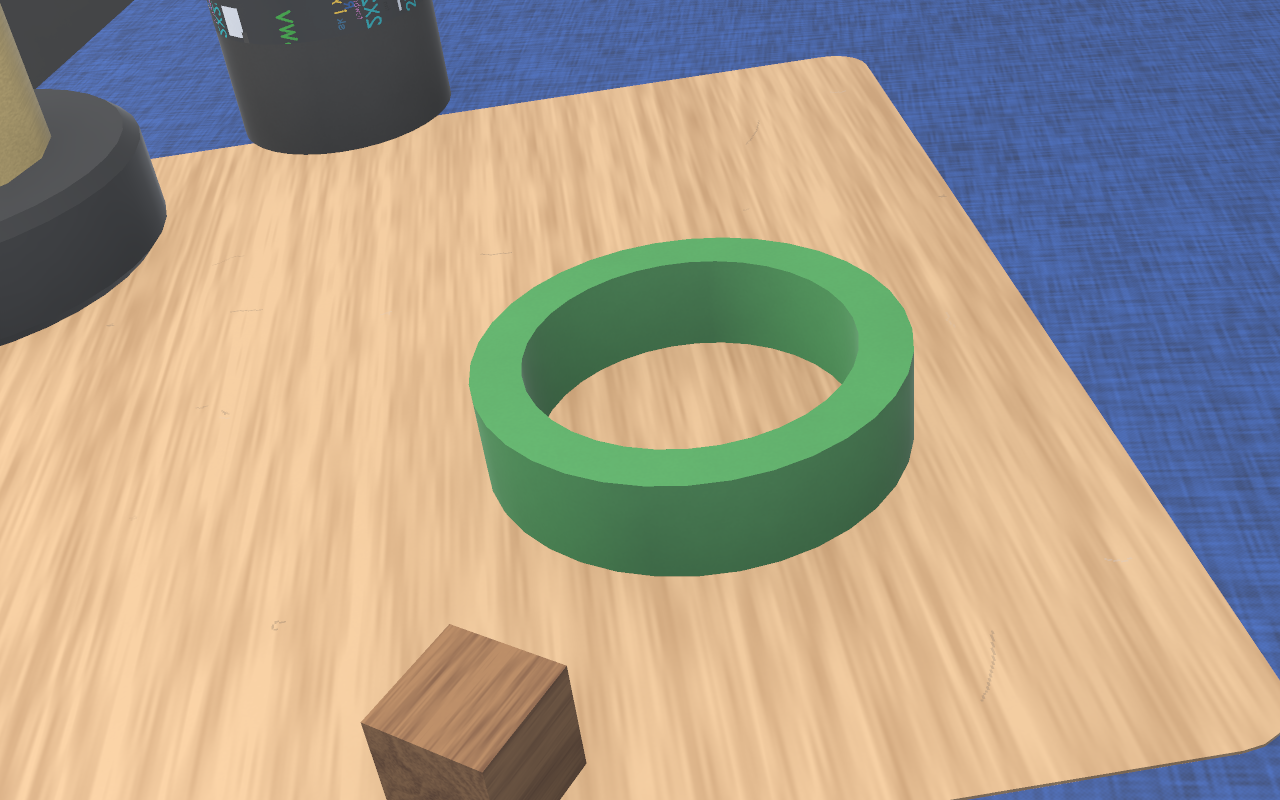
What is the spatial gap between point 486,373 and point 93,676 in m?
0.103

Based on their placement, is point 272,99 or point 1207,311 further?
point 272,99

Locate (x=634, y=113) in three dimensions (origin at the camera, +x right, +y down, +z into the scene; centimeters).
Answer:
(-0.2, -9.9, 48.2)

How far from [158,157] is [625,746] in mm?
335

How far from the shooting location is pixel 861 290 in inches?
12.79

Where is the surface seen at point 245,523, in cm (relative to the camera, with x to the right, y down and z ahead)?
(-9.0, 2.8, 31.9)

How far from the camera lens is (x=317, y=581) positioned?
0.982 feet

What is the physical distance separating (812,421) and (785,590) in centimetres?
3.5

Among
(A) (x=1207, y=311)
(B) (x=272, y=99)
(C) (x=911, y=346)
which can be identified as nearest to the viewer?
(C) (x=911, y=346)

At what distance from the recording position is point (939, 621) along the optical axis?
269mm

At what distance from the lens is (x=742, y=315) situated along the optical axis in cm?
35.1

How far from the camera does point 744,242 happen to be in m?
0.350

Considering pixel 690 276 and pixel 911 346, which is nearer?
pixel 911 346

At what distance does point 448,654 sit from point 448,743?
0.020 metres

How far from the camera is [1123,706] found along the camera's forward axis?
0.247 meters

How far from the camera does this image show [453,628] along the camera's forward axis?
0.246 metres

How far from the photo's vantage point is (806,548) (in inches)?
11.38

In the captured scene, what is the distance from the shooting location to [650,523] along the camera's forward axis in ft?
0.919

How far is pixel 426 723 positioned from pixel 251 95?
12.32 inches

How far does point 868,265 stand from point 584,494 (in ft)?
0.444

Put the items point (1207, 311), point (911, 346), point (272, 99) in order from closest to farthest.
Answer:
point (911, 346) < point (1207, 311) < point (272, 99)

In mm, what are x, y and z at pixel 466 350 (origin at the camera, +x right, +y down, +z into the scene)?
(-46, -13, 368)
